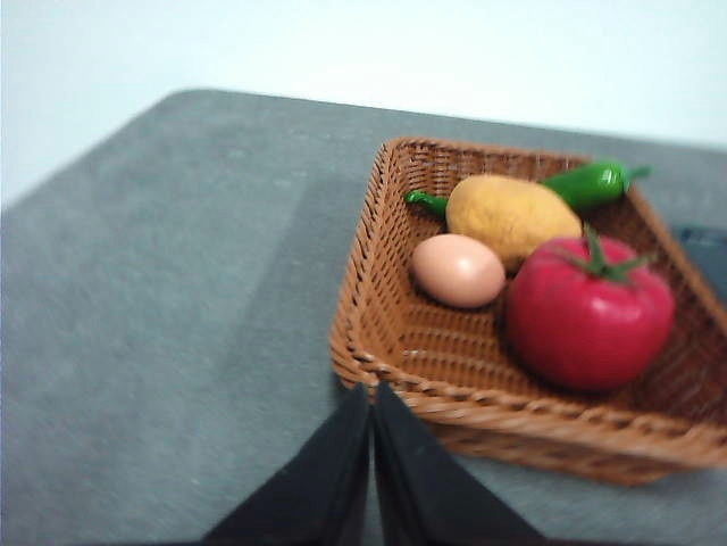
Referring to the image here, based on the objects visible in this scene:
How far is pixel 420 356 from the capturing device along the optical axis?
0.291 metres

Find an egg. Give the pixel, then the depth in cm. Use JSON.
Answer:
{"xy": [457, 270], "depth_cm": 30.8}

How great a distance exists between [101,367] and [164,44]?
0.538 metres

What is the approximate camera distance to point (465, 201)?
350 millimetres

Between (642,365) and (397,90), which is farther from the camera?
(397,90)

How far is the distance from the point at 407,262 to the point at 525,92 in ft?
1.461

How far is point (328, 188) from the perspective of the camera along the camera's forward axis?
1.575 feet

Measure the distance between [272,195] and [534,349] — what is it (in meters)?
0.279

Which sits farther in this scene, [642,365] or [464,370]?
[464,370]

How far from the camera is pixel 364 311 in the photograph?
23.8cm

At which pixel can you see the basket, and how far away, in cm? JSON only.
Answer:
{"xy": [375, 330], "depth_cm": 25.9}

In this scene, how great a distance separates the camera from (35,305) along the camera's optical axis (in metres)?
0.305

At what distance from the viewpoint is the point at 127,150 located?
499mm

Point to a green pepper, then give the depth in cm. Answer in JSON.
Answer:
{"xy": [590, 183], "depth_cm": 37.9}

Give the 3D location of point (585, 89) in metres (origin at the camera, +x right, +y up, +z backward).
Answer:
(0.282, 0.243, -0.685)

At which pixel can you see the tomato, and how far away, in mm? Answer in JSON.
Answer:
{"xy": [590, 311], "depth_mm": 241}

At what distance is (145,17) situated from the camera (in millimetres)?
650

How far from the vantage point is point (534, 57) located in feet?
2.178

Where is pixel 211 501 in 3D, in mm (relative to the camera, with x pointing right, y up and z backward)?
(-67, -96, -218)

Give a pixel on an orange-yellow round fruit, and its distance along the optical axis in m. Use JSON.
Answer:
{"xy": [510, 217], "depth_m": 0.336}

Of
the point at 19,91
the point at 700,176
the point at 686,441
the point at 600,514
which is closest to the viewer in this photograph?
the point at 686,441

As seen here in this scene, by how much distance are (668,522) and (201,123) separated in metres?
0.559
